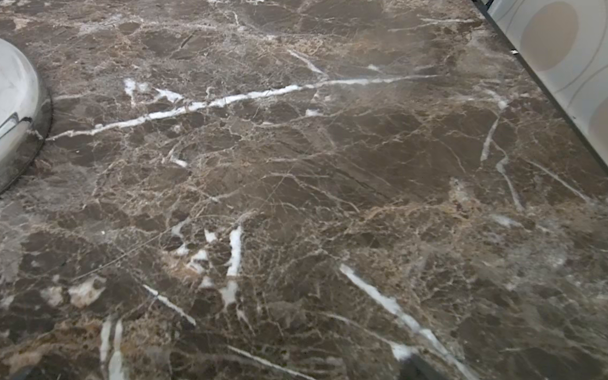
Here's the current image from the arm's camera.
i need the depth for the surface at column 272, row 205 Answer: 201 mm
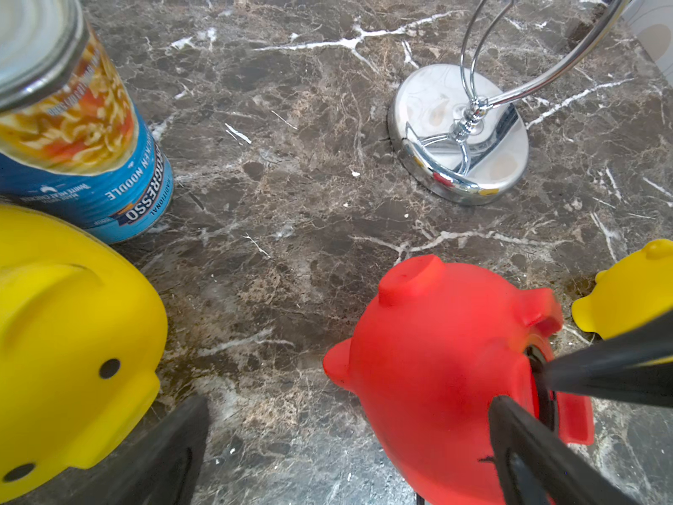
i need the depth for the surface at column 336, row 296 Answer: 214 mm
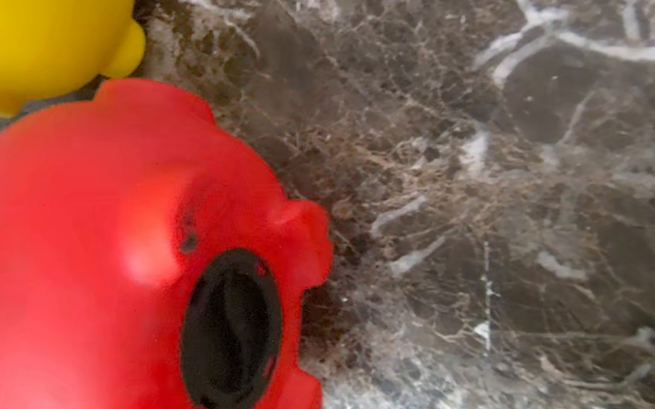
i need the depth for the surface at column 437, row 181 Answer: 175 mm
